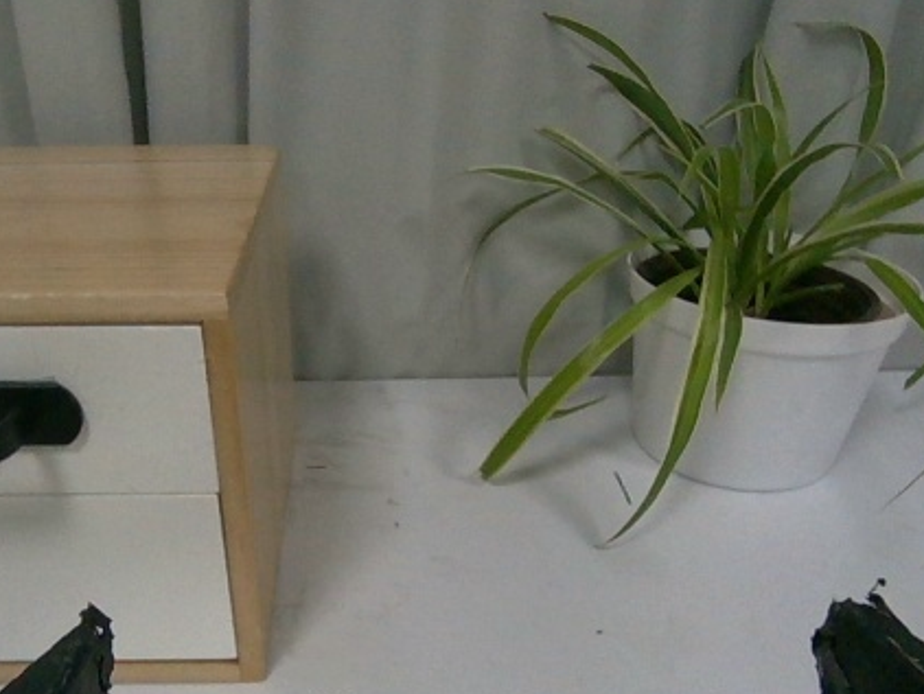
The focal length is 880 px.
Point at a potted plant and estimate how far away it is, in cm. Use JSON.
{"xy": [749, 287], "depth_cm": 55.8}
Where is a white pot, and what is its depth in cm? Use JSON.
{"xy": [800, 382], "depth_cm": 52.2}
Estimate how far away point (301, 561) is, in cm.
53.0
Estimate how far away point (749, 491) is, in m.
0.582
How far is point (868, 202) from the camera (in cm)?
58.0
